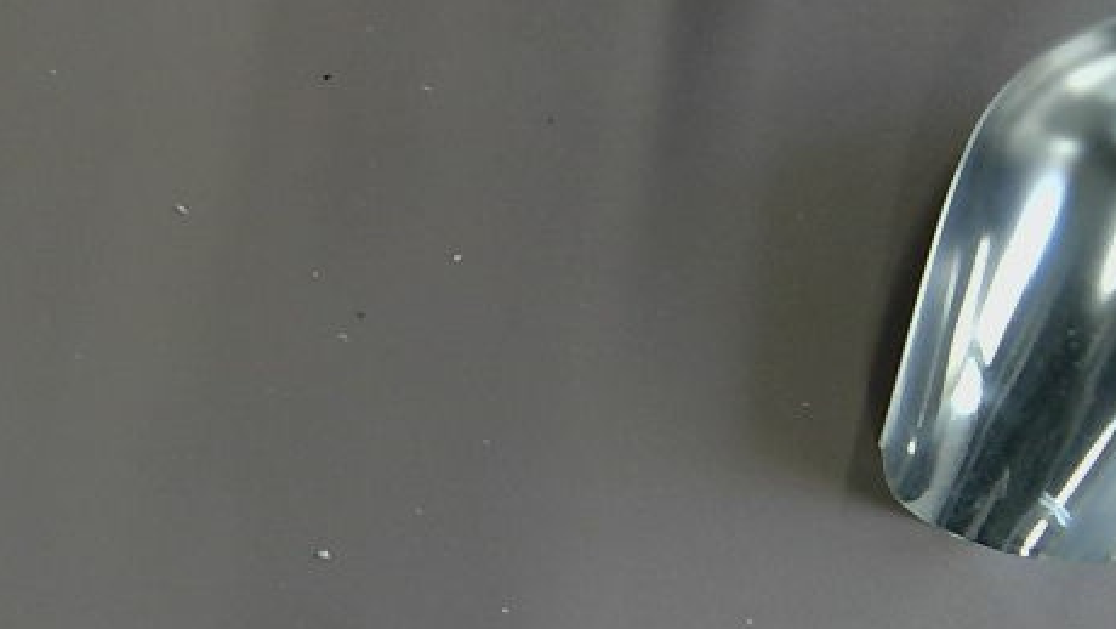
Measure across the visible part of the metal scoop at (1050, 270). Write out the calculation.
Physical span ≈ 13.1 cm
Opposite edges: (1050, 49), (1050, 552)
Span in the image = 552 - 49 = 503 px
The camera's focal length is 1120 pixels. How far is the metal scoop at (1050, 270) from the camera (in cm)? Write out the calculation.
Distance from the camera = focal length * physical span / span in the image = 1120 * 13.1 / 503 = 29.2 cm
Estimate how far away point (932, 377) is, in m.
0.299
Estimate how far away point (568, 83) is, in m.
0.336
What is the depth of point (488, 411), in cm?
33.1
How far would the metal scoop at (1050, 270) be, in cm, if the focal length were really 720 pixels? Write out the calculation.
Distance from the camera = focal length * physical span / span in the image = 720 * 13.1 / 503 = 18.8 cm
